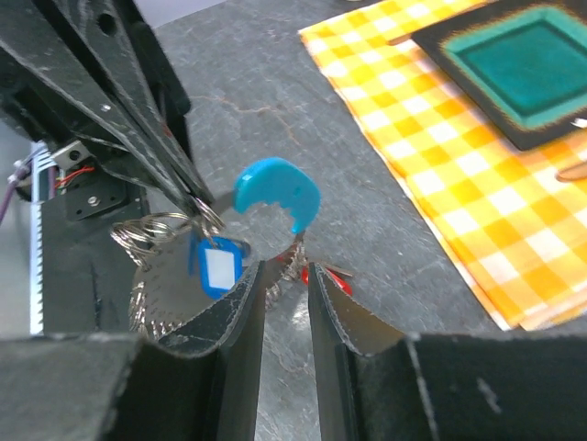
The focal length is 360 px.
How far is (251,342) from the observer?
0.336ft

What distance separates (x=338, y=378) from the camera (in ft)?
0.223

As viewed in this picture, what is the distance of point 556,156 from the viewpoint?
34.9cm

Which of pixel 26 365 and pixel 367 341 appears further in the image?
pixel 367 341

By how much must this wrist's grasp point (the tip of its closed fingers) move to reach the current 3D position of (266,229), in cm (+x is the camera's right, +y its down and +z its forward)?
(-2.4, -1.3, 21.2)

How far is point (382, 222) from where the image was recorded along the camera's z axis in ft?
1.135

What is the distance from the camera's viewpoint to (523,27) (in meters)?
0.434

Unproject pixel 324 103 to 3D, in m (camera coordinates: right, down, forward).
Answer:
(0.039, -0.143, 0.436)

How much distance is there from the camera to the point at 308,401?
28.0 cm

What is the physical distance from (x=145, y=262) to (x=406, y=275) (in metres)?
0.231

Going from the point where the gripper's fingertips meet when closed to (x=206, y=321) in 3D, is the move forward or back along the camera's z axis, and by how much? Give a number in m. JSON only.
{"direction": "back", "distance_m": 0.061}

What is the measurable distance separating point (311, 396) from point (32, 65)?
0.270 metres

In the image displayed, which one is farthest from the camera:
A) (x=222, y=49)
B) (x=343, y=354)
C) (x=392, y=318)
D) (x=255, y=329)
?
(x=222, y=49)

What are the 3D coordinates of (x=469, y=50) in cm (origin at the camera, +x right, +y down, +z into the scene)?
(21.3, -20.6, 42.7)

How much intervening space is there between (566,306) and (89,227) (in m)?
0.456

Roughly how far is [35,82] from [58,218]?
29.7 cm

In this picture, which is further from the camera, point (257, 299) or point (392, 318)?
point (392, 318)

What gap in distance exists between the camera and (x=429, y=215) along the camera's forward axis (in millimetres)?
335

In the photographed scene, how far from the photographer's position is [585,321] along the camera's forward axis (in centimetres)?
27.9

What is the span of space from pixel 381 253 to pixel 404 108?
0.179 m

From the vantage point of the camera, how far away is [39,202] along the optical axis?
424 millimetres

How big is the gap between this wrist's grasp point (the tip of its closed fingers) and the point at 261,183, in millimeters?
40

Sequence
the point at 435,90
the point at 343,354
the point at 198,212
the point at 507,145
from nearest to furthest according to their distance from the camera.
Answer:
the point at 343,354, the point at 198,212, the point at 507,145, the point at 435,90

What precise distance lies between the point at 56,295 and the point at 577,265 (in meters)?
0.478

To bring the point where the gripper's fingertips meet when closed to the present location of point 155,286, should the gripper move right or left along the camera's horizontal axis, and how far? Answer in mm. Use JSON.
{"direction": "left", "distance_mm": 63}

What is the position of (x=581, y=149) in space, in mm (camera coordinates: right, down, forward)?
(284, -71, 349)
